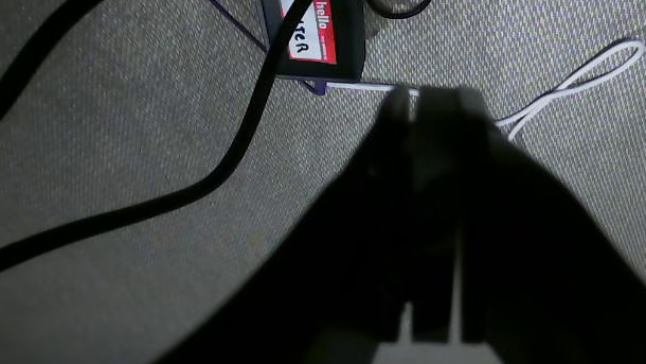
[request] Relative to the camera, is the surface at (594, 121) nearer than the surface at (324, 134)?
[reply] Yes
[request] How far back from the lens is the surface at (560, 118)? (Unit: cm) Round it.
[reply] Around 65 cm
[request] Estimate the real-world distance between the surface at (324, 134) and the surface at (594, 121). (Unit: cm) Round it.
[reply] Around 34 cm
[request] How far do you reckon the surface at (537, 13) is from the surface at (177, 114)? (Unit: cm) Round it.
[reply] Around 47 cm
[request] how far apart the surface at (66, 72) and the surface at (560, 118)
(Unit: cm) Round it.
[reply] Around 60 cm
